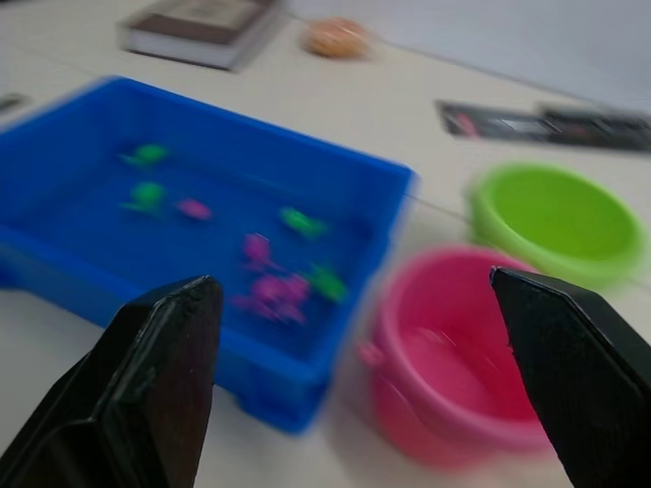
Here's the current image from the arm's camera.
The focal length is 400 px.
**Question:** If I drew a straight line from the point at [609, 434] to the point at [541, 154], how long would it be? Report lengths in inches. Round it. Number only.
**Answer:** 19

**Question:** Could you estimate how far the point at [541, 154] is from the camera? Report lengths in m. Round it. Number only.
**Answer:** 0.48

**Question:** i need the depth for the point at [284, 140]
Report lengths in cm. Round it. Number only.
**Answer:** 33

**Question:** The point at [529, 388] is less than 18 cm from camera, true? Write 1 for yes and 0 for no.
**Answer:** 1

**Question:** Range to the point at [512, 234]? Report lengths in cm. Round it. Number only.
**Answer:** 26

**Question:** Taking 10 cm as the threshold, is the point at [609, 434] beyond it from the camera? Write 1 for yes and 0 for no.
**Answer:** 0

